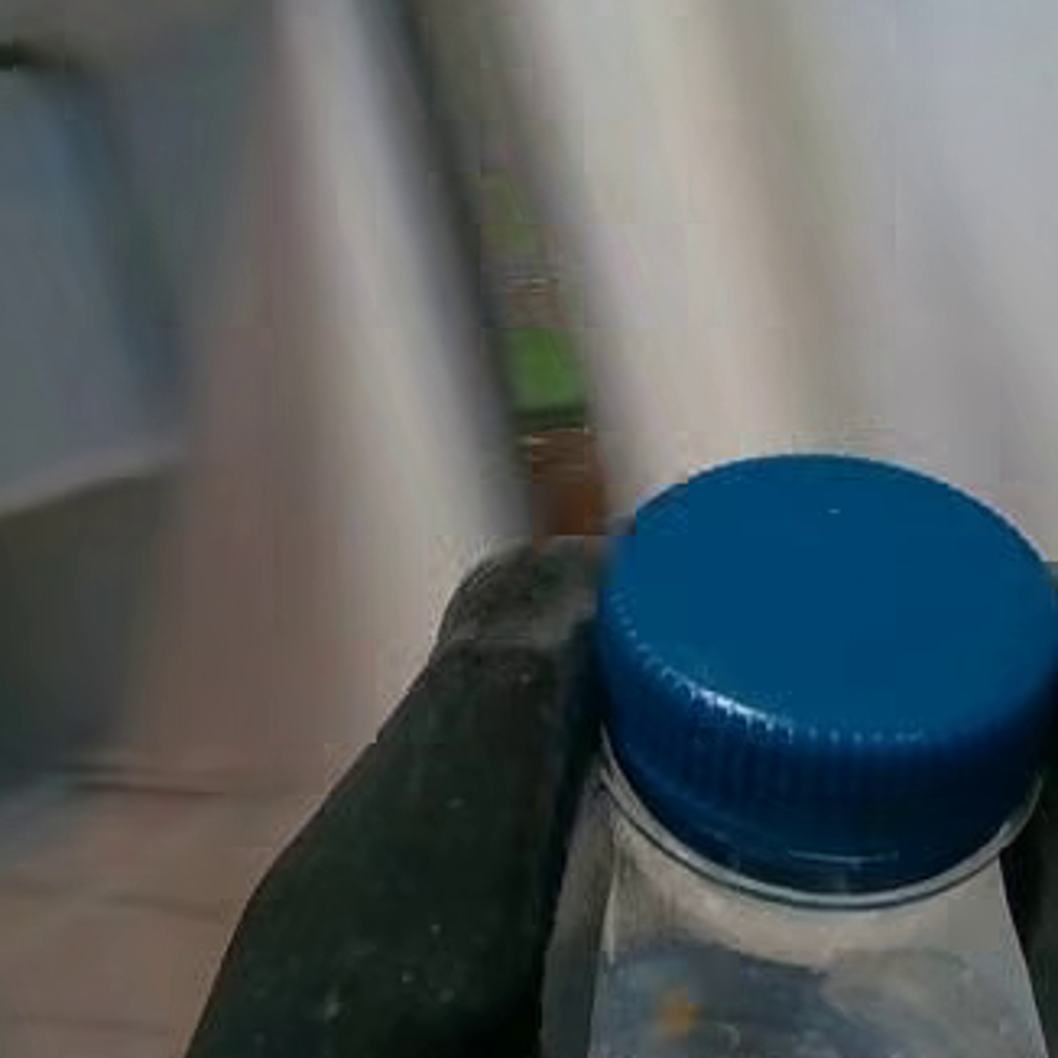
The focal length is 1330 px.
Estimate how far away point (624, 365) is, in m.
0.302
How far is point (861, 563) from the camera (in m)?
0.081
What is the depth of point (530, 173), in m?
0.308
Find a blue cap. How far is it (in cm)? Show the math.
Position in the image: (829, 637)
Endpoints: (598, 628), (1047, 718)
Span in the image = sqrt((1047 - 598)^2 + (718 - 628)^2) = 458 px
True span ≈ 2.6 cm
Distance from the camera = focal length * true span / span in the image = 1330 * 2.6 / 458 = 7.6 cm
